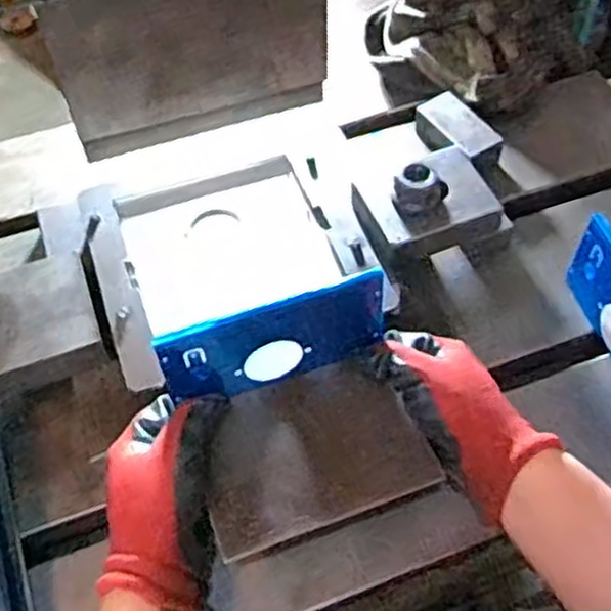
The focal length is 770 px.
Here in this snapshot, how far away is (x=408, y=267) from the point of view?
0.618 meters

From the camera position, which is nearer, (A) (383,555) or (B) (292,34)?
(B) (292,34)

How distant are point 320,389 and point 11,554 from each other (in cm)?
22.9

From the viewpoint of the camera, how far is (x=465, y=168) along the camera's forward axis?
64.3cm

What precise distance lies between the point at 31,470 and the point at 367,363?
256 millimetres

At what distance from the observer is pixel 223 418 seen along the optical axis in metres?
0.491

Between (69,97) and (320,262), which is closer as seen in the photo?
(69,97)

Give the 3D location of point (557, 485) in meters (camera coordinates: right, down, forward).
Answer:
(0.149, 0.106, 0.454)

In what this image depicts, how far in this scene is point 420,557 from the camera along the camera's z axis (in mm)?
522

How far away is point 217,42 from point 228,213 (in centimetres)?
19.1

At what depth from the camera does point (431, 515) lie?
0.526m

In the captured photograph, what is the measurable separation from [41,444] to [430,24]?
0.541 metres

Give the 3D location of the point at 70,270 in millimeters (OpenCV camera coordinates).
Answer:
(-177, -26, 587)

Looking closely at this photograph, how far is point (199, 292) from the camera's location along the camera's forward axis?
57.0 cm

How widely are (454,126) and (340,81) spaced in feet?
0.461

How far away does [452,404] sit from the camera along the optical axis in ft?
1.540

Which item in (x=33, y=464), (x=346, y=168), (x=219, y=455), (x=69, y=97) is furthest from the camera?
(x=346, y=168)

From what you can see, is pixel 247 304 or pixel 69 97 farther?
pixel 247 304

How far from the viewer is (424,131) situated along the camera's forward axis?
72.9cm

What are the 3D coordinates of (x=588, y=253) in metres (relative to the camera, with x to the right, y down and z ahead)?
(0.218, -0.040, 0.590)

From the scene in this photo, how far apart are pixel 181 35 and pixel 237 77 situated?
0.044 meters

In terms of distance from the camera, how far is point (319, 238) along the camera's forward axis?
23.42 inches

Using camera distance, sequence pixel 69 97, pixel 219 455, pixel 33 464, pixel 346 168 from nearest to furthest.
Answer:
pixel 69 97, pixel 219 455, pixel 33 464, pixel 346 168
